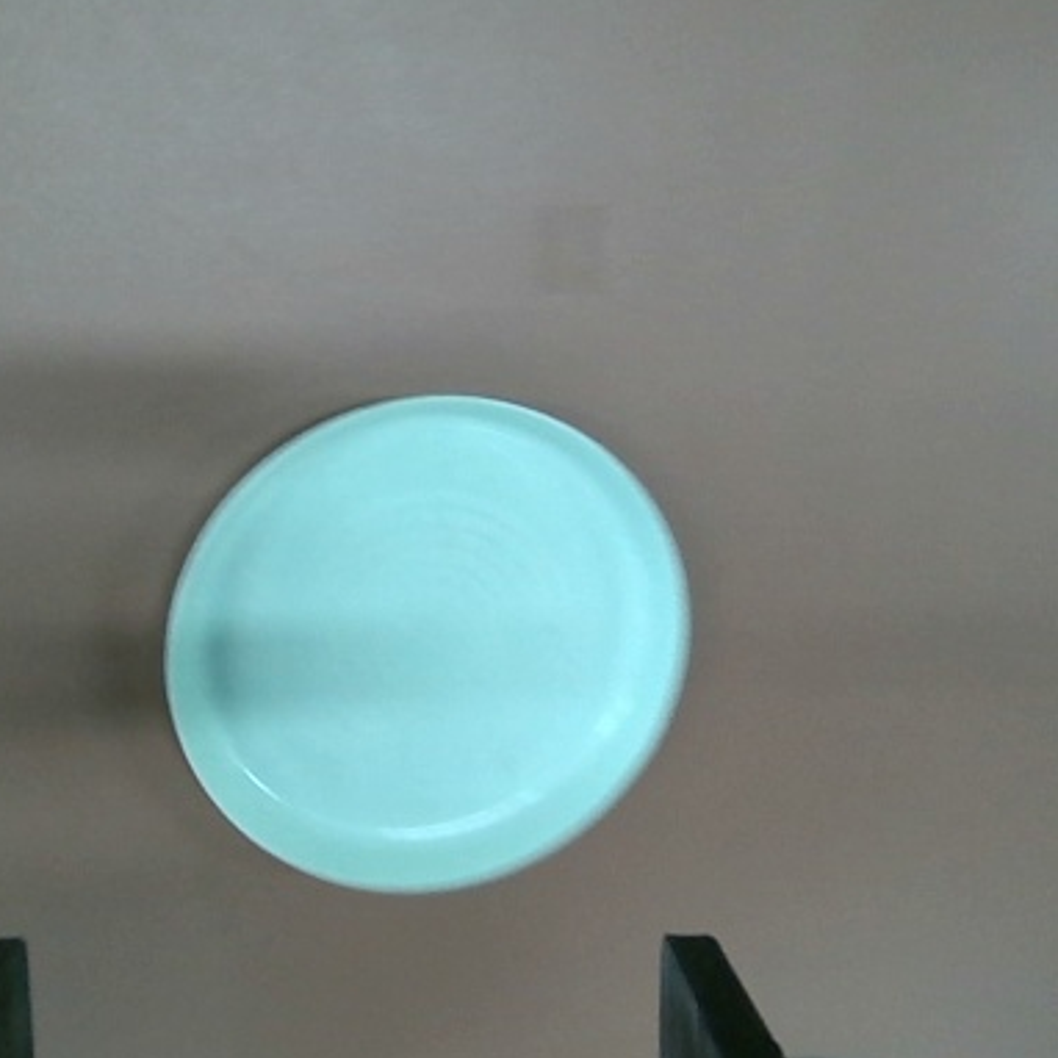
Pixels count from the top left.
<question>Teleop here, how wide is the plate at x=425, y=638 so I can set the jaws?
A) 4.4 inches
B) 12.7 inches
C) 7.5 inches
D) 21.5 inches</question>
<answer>C</answer>
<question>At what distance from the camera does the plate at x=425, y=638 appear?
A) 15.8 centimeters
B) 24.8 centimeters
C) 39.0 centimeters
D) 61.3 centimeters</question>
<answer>C</answer>
